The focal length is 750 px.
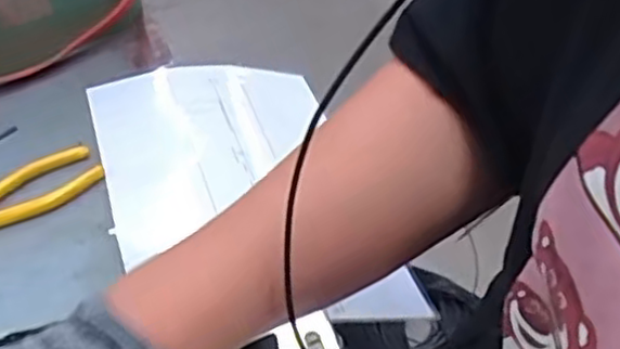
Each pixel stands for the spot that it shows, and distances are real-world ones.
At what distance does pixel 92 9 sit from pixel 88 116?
0.15 meters

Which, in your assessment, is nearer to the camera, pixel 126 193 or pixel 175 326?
pixel 175 326

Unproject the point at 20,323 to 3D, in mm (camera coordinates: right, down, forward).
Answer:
(-195, 100, 490)

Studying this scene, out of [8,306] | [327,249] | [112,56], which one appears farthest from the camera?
[112,56]

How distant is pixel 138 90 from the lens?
0.66m

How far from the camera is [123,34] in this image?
2.325 feet

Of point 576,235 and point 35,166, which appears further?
point 35,166

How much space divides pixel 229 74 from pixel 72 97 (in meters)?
0.14

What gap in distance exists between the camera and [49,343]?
0.25 m

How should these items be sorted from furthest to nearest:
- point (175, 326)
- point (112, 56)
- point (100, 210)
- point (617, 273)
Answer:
point (112, 56)
point (100, 210)
point (175, 326)
point (617, 273)

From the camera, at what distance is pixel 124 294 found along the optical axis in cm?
27.9

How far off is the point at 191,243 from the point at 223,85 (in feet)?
1.29

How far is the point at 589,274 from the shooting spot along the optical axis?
248mm

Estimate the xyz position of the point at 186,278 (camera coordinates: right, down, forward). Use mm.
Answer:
(-47, 40, 286)

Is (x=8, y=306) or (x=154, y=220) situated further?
(x=154, y=220)

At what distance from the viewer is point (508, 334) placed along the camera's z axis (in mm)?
339

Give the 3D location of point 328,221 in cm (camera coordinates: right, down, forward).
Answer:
(0.8, 2.1, 33.2)

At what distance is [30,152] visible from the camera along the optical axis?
0.59 meters

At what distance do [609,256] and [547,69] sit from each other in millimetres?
87

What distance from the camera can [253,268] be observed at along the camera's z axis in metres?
0.29

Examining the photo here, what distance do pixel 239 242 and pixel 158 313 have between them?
4.6 centimetres

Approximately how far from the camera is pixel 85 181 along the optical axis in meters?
0.57

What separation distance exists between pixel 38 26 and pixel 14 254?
261 mm
